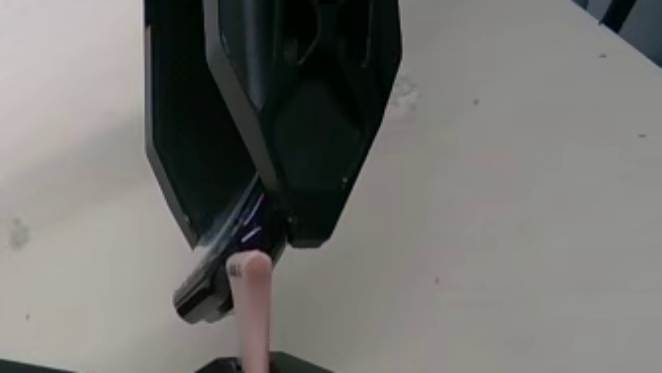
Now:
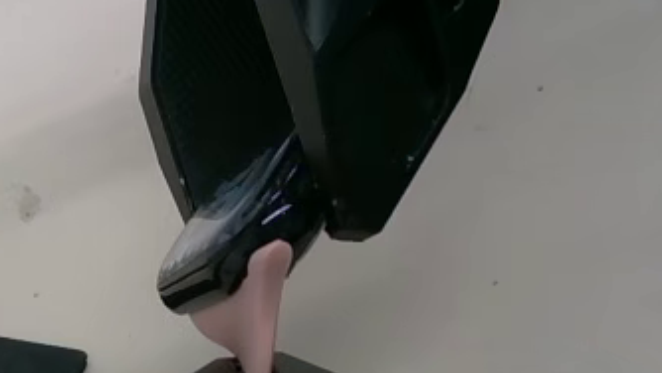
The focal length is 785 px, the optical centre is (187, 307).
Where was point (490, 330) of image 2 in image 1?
[446, 325]
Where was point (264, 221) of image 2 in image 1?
moved
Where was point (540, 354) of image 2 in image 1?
[491, 344]
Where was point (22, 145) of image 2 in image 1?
[14, 181]
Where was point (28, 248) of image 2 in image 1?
[22, 277]
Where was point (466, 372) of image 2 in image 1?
[425, 364]
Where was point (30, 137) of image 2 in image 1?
[21, 173]
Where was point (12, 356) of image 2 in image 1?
out of view
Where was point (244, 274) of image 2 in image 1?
moved
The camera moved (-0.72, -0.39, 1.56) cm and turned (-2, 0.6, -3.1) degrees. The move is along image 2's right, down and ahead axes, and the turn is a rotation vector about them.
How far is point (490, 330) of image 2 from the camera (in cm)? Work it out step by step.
Same point in image 1: (446, 325)
Lens distortion: small
Without the rotation = (446, 325) rotated by (2, -0.6, 3.1) degrees = (436, 311)
Shift in x = 436 - 490 = -54 px
Pixels from centre = 436 - 187 = 249 px
Depth = (focal length * move right - pixels from centre * move ahead) / shift = (785 * (-0.72) - 249 * 1.56) / (-54) = (-565.2 - 388.44) / (-54) = -953.64 / (-54) = 17.7 cm
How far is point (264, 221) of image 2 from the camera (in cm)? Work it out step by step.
Same point in image 1: it moved, so can't triangulate
Estimated depth: about 8.7 cm
